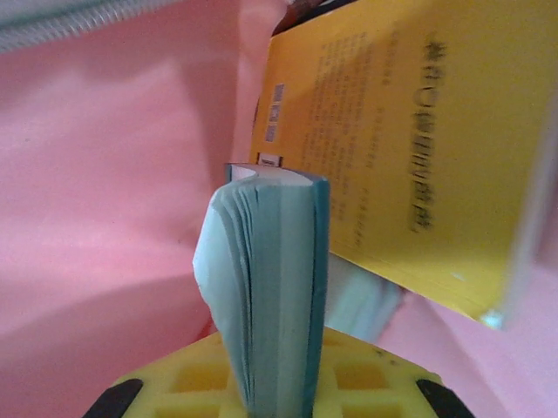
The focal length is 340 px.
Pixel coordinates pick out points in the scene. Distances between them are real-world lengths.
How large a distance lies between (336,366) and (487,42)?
0.435 feet

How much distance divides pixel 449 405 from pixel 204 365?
46mm

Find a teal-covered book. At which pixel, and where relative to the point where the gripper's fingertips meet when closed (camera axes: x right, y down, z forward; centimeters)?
[279,287], offset (-0.1, -2.2, -3.5)

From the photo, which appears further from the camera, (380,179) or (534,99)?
(380,179)

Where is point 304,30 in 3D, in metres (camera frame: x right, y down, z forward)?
(0.017, -0.124, 0.231)

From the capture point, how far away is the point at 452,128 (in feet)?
0.463

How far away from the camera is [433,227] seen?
148mm

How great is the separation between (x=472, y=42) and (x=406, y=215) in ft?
0.248

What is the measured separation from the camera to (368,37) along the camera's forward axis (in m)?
0.181

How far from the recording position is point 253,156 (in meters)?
0.290

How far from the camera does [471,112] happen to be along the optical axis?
135 mm

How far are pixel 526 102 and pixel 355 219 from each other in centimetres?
9.4

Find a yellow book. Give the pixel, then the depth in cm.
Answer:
[410, 148], 15.9 cm

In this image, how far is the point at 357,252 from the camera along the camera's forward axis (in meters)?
0.189

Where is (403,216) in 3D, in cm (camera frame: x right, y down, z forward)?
(5.9, 0.2, 16.2)

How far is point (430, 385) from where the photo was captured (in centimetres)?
6.1

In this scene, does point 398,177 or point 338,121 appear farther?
point 338,121

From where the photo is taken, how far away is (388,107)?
17.0cm

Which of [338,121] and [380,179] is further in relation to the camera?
[338,121]
